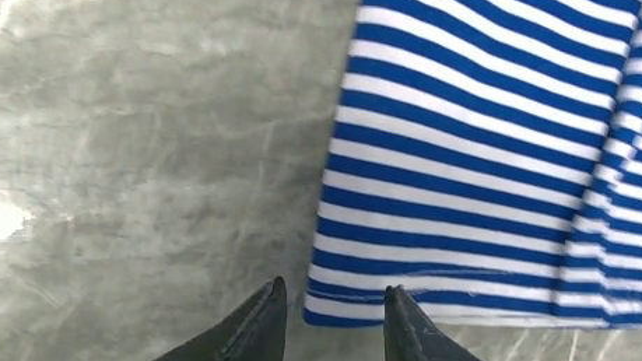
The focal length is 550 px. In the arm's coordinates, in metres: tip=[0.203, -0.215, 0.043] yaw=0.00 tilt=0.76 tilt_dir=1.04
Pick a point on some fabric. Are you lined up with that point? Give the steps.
Fabric: at (564, 56)
Going straight down, the gripper lands at: (295, 263)
Error right in the picture ~ 0.097 m
Error up in the picture ~ 0.067 m
Picture right, in the arm's axes = (cos(yaw), sin(yaw)) = (cos(0.00), sin(0.00)) = (1.000, 0.000)
Picture up, in the arm's axes = (-sin(yaw), cos(yaw)) = (0.000, 1.000)
Move = error right * picture right + error up * picture up = 0.097 * (1.000, 0.000) + 0.067 * (0.000, 1.000) = (0.097, 0.067) m
Goal = tip + move = (0.203, -0.215) + (0.097, 0.067) = (0.300, -0.148) m
Length of the move = sqrt(0.097**2 + 0.067**2) = 0.118 m
Lined up (within 0.02 m)? 0.118 >= 0.02, so no
